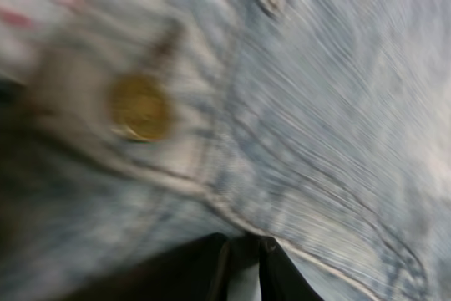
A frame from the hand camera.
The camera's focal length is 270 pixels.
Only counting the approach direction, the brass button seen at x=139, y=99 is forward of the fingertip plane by 0.8 centimetres.
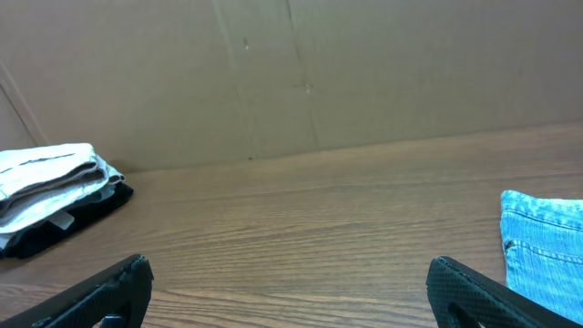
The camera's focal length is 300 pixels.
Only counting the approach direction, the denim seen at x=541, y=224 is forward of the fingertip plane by 18.6 centimetres.
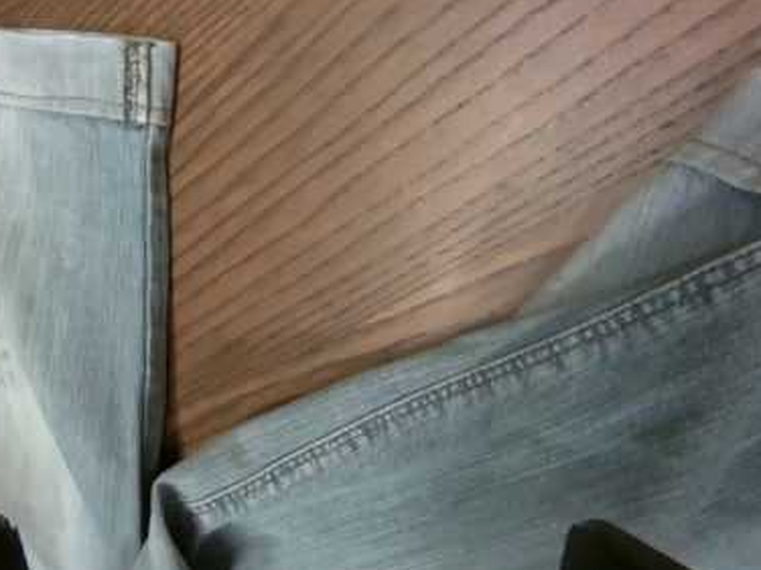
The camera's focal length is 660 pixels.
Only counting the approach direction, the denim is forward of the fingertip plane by 10.6 centimetres.
